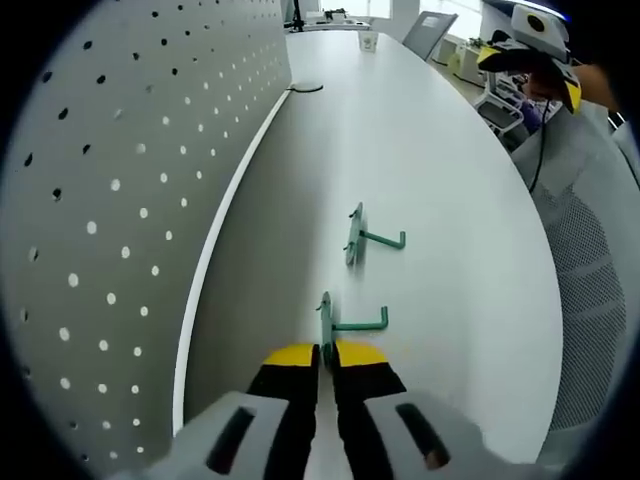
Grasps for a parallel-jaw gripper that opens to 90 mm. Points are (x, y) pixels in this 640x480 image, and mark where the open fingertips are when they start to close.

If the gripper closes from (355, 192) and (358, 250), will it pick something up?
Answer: No

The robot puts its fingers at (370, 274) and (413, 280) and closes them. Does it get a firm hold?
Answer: No

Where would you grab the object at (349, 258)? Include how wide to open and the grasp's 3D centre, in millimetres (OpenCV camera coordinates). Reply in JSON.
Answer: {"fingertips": [[335, 227], [376, 233]], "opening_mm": 31, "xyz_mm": [24, -11, 155]}

